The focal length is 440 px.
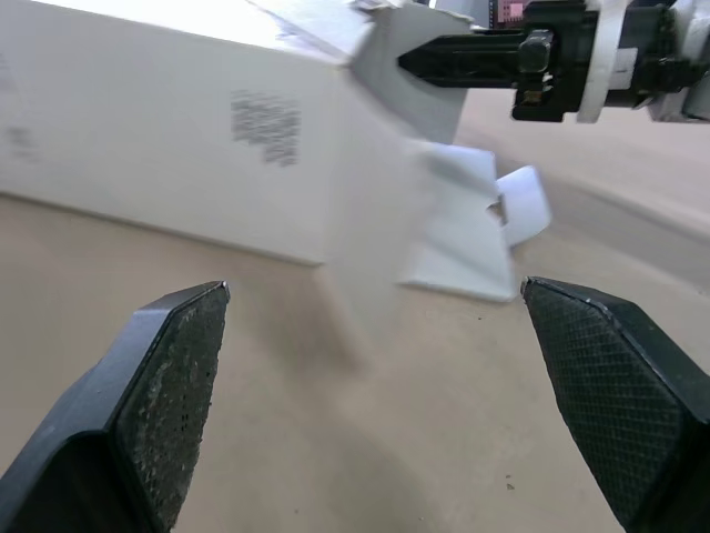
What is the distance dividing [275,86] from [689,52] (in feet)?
0.619

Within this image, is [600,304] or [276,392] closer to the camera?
[600,304]

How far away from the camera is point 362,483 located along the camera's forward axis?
119 millimetres

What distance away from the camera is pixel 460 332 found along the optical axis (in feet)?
0.558

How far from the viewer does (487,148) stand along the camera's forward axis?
30.0cm

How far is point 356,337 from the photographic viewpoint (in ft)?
0.526

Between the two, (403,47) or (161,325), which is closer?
(161,325)

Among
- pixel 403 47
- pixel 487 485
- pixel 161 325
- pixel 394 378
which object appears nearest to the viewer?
pixel 161 325

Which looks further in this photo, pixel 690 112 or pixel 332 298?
pixel 690 112

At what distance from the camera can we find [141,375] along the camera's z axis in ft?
0.203

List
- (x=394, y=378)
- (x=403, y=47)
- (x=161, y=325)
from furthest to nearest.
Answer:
(x=403, y=47)
(x=394, y=378)
(x=161, y=325)

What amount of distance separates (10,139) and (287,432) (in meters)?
0.160

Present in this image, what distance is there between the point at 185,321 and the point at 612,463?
0.250 ft

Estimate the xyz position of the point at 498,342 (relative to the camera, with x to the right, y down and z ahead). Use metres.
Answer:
(0.055, 0.031, 0.169)

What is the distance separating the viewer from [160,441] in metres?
0.066

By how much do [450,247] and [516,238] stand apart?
4.0 centimetres

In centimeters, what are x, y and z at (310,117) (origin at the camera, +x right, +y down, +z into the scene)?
(-1.6, -5.0, 14.9)

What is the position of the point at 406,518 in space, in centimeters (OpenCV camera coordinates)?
(1.3, 6.8, 11.4)

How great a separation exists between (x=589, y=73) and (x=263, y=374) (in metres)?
0.202

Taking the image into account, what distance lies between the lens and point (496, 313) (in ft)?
0.594

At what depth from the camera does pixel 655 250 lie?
238 millimetres

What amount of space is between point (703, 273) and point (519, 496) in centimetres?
18.3

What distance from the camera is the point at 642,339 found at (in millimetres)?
67
